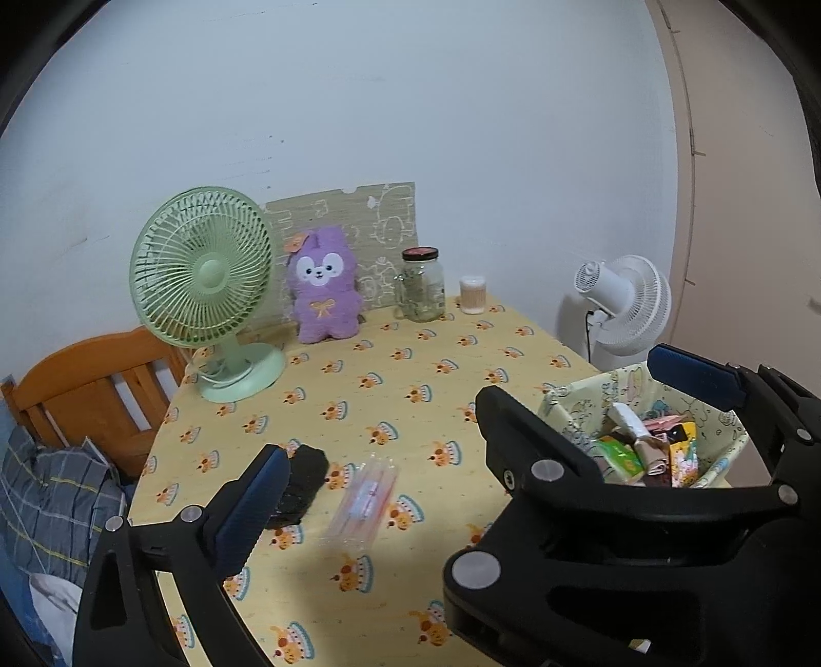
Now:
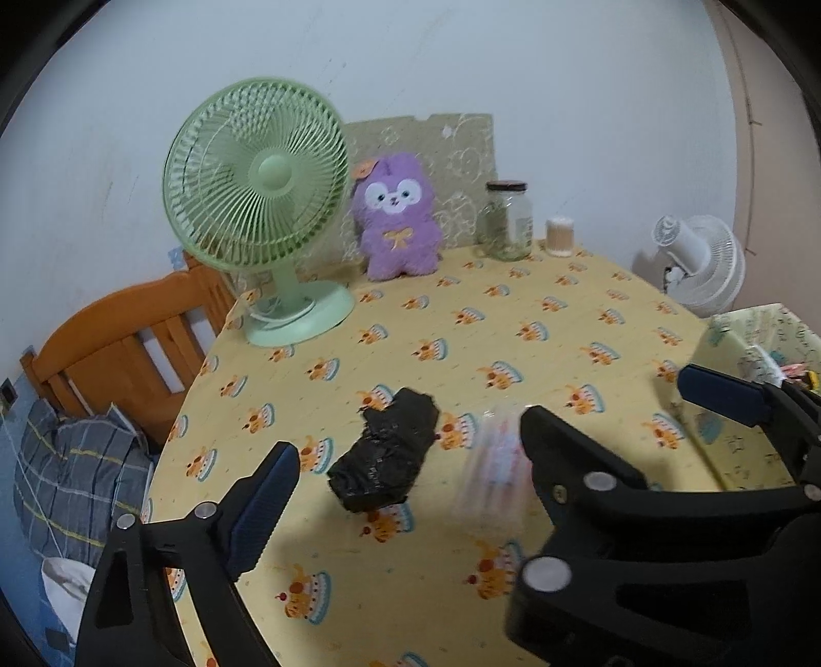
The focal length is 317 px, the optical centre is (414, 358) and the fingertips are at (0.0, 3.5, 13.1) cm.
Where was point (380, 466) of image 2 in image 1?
[283, 499]
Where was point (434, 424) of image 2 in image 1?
[325, 471]
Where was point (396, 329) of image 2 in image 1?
[312, 392]
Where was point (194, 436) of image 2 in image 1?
[161, 473]
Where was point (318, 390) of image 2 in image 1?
[251, 441]
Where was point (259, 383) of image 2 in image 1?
[209, 433]
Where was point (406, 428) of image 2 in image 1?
[299, 474]
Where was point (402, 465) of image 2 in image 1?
[293, 499]
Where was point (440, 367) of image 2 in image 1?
[339, 425]
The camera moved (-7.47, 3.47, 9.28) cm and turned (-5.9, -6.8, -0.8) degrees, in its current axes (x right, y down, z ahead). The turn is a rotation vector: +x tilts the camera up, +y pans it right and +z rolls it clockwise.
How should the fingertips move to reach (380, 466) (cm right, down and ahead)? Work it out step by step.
In image 1: (283, 499)
Lens distortion: too large to triangulate
Depth by eye ≈ 19.0 cm
Right of the camera ≈ -2.1 cm
Down from the camera ≈ 6.8 cm
From the fingertips = (right, down, depth) − fingertips = (-2.1, 6.8, 19.0) − (0.0, 3.5, 13.1) = (-2.1, 3.3, 5.9) cm
Between the fingers? no
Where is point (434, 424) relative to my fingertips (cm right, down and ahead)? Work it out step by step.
In image 1: (325, 471)
Lens distortion: too large to triangulate
Depth by eye ≈ 23.7 cm
Right of the camera = (x − centre x) × depth / focal length = (434 − 414) × 23.7 / 317 = 1.5 cm
Down from the camera = (y − centre y) × depth / focal length = (424 − 358) × 23.7 / 317 = 4.9 cm
From the fingertips = (right, down, depth) − fingertips = (1.5, 4.9, 23.7) − (0.0, 3.5, 13.1) = (1.5, 1.4, 10.6) cm
Between the fingers? no
